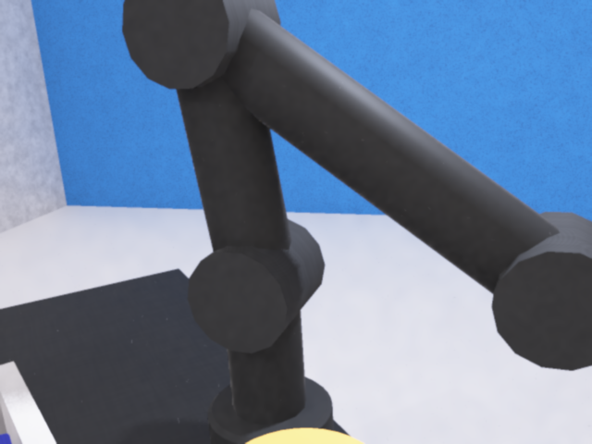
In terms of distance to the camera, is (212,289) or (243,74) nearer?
(243,74)

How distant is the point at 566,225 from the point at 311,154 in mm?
169

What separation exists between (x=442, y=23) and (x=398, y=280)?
4.584 feet

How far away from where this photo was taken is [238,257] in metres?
0.41

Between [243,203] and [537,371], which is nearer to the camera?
[243,203]

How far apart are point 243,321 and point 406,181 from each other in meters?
0.15

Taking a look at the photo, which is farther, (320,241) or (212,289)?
(320,241)

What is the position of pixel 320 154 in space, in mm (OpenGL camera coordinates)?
(16, 43, -387)

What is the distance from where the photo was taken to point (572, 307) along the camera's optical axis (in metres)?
0.35

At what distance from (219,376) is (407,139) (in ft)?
1.08

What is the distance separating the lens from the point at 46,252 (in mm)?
3180

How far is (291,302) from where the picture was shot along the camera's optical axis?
16.19 inches

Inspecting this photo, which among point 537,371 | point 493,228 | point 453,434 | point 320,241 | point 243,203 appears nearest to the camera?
point 493,228

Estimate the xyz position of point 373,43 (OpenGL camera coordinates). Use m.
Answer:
(0.409, 0.942, -3.212)

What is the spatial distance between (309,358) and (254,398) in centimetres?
155.5

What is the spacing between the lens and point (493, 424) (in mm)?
1591

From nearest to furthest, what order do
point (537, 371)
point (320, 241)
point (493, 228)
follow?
point (493, 228)
point (537, 371)
point (320, 241)

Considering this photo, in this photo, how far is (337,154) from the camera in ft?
1.25

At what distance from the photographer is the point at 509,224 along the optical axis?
365 millimetres

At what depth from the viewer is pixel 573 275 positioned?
0.34 meters

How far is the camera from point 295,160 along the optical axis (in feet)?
11.61

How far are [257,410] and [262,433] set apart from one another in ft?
0.06

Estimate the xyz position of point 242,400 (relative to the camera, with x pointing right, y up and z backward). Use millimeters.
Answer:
(-40, -134, -458)
